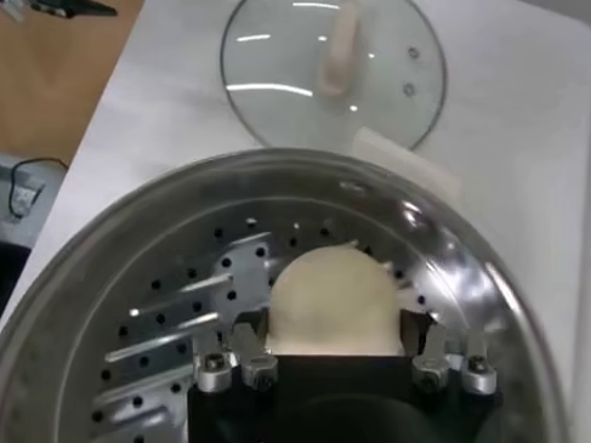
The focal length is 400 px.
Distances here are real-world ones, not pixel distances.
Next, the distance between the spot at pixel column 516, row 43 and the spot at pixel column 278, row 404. 0.594 meters.
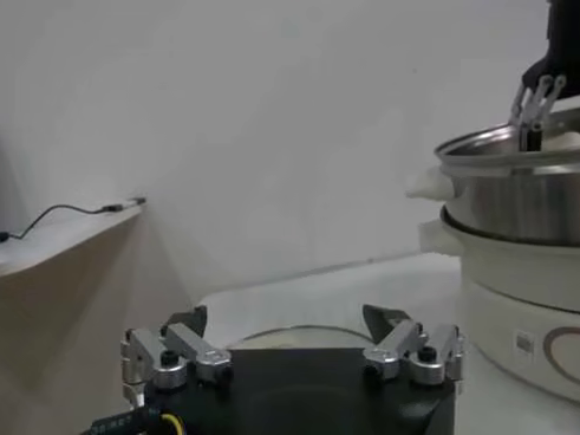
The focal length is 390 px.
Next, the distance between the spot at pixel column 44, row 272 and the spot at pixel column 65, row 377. 0.264 meters.
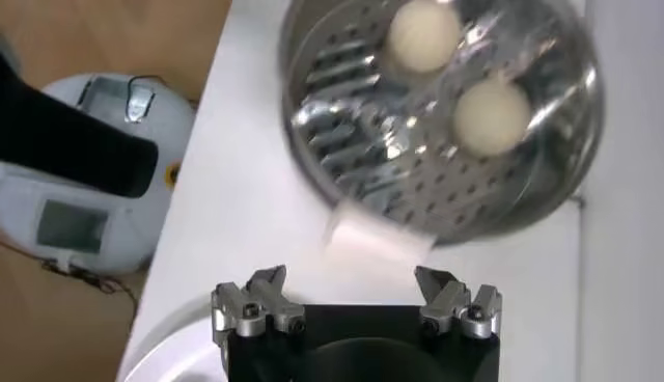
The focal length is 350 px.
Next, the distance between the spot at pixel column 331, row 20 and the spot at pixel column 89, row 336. 1.279 meters.
